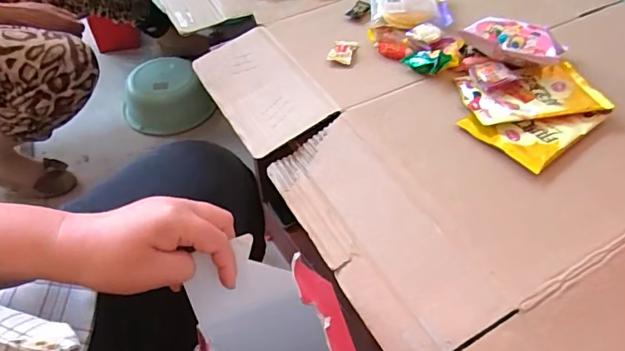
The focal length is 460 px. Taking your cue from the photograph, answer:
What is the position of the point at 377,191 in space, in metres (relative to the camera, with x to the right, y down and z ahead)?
(0.069, 0.017, 0.488)

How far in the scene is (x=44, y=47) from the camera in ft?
2.547

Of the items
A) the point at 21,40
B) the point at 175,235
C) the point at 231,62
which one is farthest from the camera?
the point at 21,40

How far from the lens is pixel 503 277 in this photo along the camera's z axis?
16.31 inches

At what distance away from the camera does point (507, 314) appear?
1.288 feet

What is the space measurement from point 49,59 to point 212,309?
0.604 metres

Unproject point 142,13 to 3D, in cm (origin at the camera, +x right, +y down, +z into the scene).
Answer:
(-45.3, -43.3, 123.0)

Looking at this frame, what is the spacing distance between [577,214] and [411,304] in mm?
189

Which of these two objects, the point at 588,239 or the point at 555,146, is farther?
the point at 555,146

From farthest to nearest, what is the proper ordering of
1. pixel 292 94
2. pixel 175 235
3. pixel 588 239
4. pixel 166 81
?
pixel 166 81
pixel 292 94
pixel 588 239
pixel 175 235

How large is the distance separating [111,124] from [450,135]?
0.962m

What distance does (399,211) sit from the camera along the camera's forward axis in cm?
47.0

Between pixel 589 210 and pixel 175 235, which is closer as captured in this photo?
pixel 175 235

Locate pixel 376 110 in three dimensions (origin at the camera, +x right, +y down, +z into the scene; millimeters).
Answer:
(76, -78, 553)

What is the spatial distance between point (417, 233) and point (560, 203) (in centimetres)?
15.0

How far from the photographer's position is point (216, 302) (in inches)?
15.72

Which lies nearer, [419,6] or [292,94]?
[292,94]

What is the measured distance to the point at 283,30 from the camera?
2.238ft

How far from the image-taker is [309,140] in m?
0.547

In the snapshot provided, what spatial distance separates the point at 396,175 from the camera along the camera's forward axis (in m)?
0.493

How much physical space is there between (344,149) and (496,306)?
0.228 metres

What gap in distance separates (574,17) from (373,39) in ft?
1.026

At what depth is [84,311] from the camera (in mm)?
392
